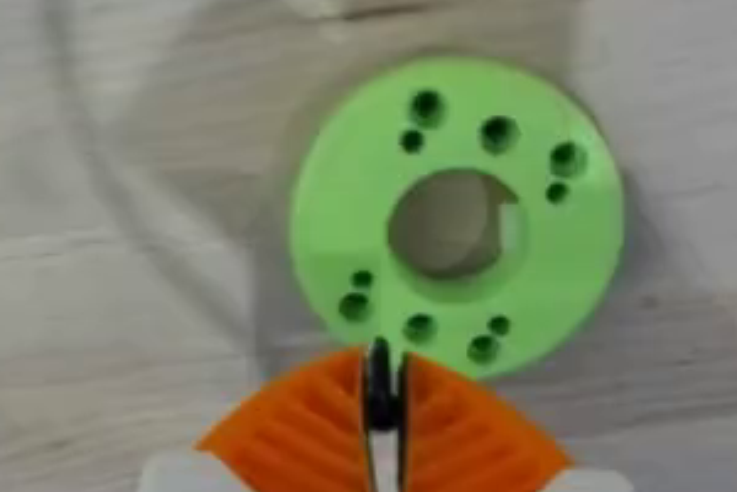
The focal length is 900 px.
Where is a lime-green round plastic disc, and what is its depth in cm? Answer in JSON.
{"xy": [453, 111], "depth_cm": 22.4}
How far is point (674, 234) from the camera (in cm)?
26.0
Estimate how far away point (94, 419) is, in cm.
28.7
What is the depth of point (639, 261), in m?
0.263
